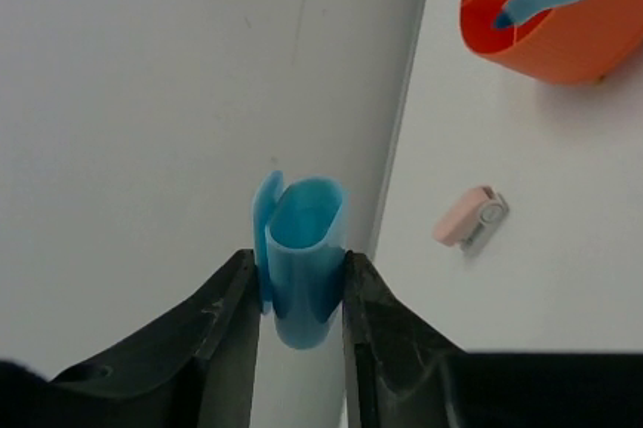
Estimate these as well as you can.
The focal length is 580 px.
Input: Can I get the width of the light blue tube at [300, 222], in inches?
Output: Somewhere near 0.8 in.
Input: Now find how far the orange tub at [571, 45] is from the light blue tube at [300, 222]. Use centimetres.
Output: ~33.8 cm
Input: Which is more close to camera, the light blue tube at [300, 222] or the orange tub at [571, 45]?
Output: The light blue tube is nearer.
